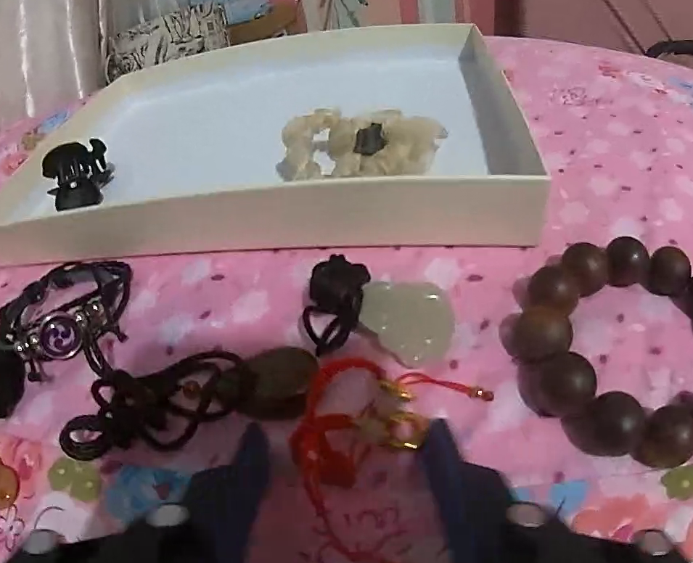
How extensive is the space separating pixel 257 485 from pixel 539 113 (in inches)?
10.14

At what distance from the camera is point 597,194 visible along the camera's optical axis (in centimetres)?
18.7

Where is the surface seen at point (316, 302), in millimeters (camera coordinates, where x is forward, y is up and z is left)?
(152, -7, 10)

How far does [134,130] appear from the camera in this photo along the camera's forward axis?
329 millimetres

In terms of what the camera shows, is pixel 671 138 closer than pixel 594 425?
No

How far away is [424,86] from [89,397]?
28.0 centimetres

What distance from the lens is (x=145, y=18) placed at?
0.78 m

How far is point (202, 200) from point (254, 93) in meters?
0.19

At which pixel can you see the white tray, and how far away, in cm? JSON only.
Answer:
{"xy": [272, 228], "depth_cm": 18.0}

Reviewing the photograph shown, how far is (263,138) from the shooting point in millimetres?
268

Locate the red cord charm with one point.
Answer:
(364, 433)

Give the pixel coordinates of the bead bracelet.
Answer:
(638, 354)

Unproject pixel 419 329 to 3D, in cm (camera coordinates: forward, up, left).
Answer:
(14.5, -1.6, -2.4)

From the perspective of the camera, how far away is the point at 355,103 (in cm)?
28.6

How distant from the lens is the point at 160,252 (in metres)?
0.20

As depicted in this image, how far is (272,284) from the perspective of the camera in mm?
176

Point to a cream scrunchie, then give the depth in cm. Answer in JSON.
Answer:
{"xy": [361, 143], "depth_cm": 19.8}

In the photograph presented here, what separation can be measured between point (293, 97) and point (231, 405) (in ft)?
0.81

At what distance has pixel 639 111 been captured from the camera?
0.766ft

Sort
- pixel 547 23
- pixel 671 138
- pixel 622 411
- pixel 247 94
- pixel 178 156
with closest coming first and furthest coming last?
pixel 622 411 → pixel 671 138 → pixel 178 156 → pixel 247 94 → pixel 547 23

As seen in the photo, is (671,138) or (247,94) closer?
(671,138)
